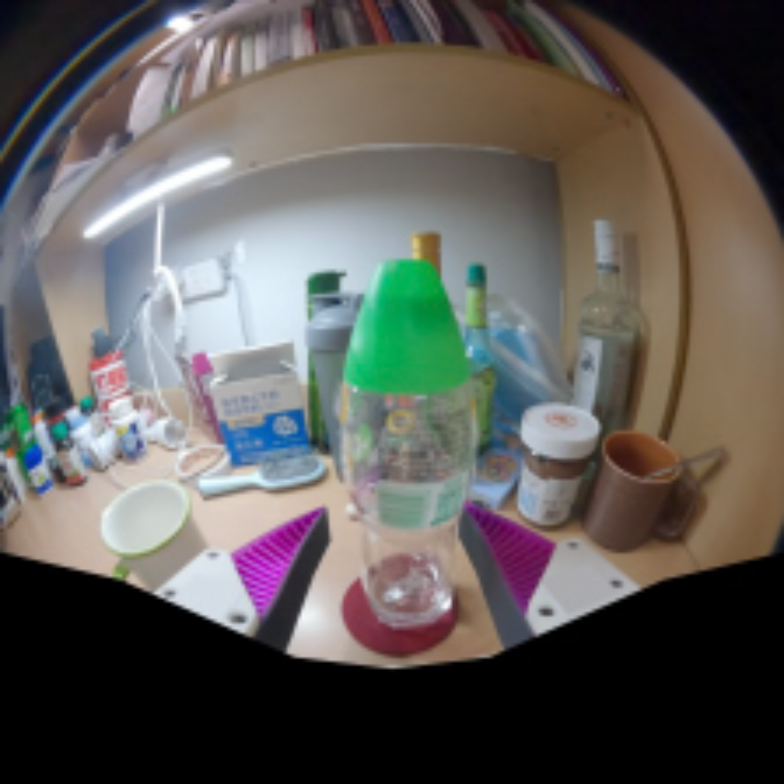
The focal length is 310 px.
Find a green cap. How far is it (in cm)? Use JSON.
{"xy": [407, 337], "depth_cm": 11.0}
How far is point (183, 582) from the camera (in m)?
0.07
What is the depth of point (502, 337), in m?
0.36
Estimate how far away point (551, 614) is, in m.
0.06
